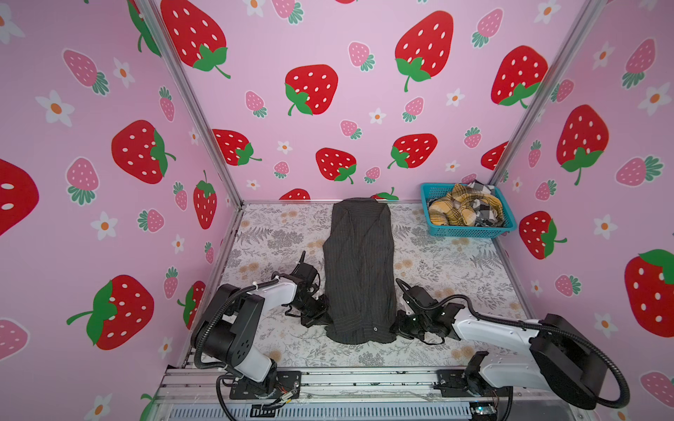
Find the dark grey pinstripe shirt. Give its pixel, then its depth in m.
(357, 248), 1.055 m
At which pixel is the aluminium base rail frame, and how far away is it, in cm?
(183, 393), 74.0 cm
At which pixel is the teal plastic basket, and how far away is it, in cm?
(508, 225), 104.2 cm
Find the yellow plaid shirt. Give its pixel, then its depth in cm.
(475, 202), 107.5 cm
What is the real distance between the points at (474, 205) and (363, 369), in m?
0.775
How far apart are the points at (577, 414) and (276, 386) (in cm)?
84.9
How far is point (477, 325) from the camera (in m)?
0.563
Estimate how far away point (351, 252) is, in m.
1.042
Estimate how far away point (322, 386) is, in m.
0.758
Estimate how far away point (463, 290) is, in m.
0.949
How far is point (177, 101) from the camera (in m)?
0.842
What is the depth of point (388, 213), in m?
1.157
